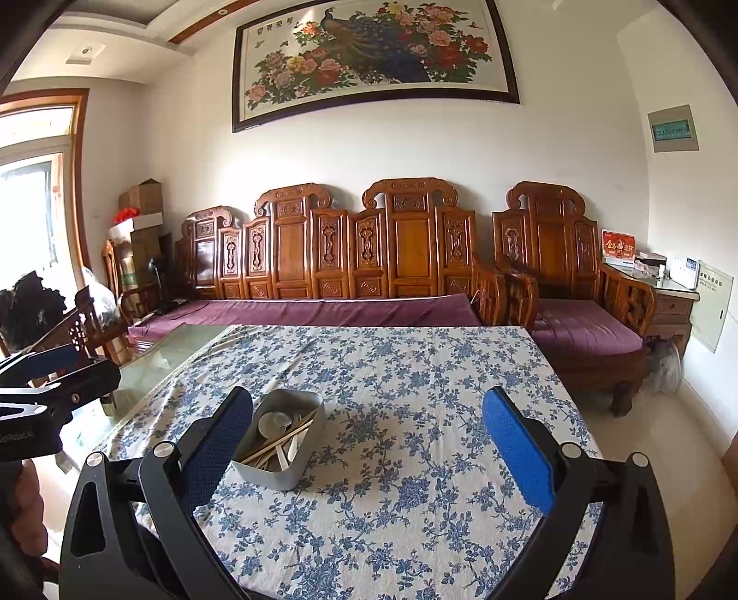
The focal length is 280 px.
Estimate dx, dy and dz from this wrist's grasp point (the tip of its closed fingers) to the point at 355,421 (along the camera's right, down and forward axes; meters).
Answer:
(-0.024, 0.180, 0.406)

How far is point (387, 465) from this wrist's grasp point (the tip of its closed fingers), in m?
0.37

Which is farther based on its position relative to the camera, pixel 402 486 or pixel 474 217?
pixel 474 217

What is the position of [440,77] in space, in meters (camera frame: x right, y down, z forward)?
(0.416, -1.330, 1.165)

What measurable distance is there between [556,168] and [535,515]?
1702 millimetres

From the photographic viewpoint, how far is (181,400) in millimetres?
592

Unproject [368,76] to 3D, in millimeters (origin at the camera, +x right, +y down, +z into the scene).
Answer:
(5, -1367, 1237)

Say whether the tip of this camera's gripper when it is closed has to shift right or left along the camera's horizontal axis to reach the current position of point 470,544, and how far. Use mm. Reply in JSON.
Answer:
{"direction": "right", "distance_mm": 138}

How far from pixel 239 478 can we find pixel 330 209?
1.45 m

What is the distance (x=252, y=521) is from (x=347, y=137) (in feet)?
5.67

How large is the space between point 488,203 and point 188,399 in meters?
1.62

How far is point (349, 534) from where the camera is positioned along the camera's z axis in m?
0.30

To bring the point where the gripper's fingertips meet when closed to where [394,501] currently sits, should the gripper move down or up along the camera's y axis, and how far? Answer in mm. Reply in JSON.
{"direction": "down", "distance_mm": 248}

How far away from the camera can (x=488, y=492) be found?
1.130 ft

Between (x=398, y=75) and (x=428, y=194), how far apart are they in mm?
767

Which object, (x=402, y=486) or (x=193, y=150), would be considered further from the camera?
(x=193, y=150)

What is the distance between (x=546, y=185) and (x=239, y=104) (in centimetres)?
200.9

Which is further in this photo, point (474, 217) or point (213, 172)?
point (213, 172)

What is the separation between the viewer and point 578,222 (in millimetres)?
1248

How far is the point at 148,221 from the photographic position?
157.7 centimetres

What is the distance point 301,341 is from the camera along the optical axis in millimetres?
883

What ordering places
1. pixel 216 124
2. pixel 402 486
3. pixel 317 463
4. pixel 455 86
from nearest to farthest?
1. pixel 402 486
2. pixel 317 463
3. pixel 455 86
4. pixel 216 124

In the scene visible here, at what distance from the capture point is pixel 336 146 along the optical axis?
1455 mm

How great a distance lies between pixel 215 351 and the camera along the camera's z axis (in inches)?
33.03

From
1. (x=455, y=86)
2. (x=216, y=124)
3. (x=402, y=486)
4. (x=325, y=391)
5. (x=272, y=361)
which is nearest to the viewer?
(x=402, y=486)

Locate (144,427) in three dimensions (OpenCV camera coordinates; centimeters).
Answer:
(-53.3, 27.6, 47.9)

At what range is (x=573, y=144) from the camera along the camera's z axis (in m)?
1.14
